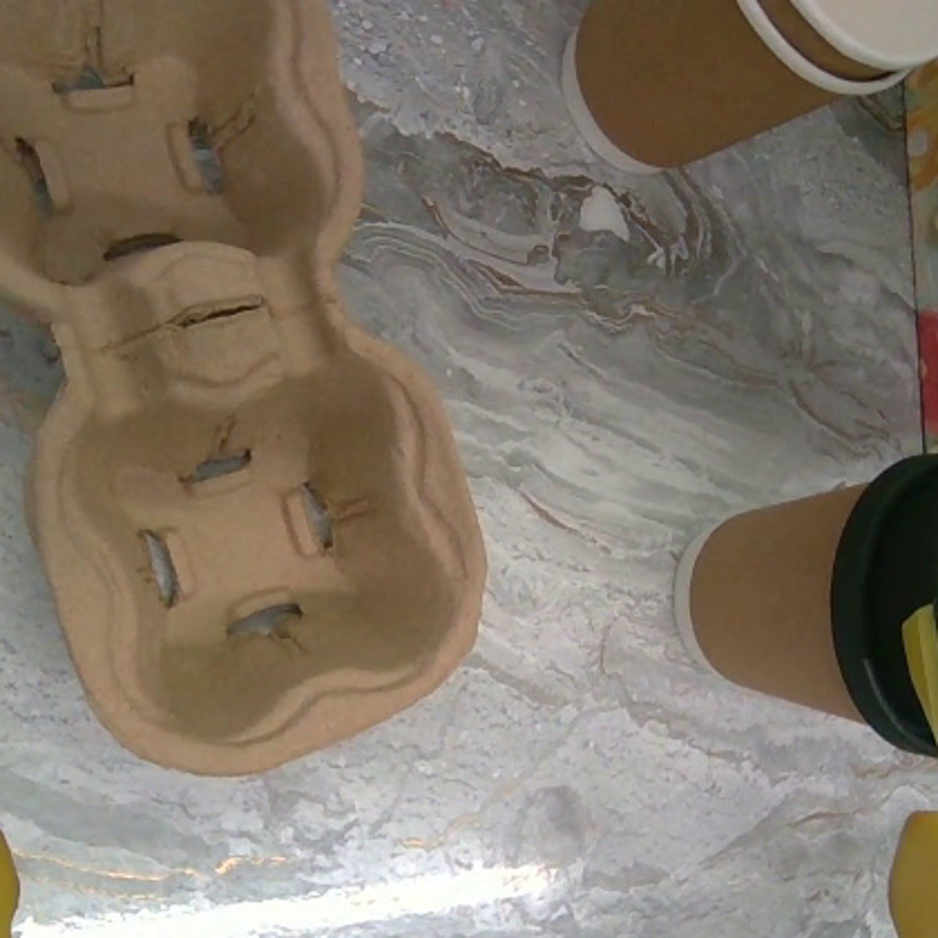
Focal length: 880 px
<question>Tearing strips off a print of this image starting at its top, which of the lidless cup or the takeout coffee is torn away first? Return JSON.</question>
<answer>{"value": "the lidless cup"}</answer>
<question>To find the cup carrier in the image after spotting the takeout coffee, should I look left or right? Return JSON.</question>
<answer>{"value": "left"}</answer>
<question>To grab the takeout coffee from the side while staying clear of the cup carrier, approach from its right or left side, camera's view? Return JSON.</question>
<answer>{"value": "right"}</answer>
<question>To centre the lidless cup in the next shot, should the wrist yaw right or left? Return JSON.</question>
<answer>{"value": "right"}</answer>
<question>Would a rightward sideways sweep of the gripper, in the camera's view, be the direction that could clip the lidless cup? Return JSON.</question>
<answer>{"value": "yes"}</answer>
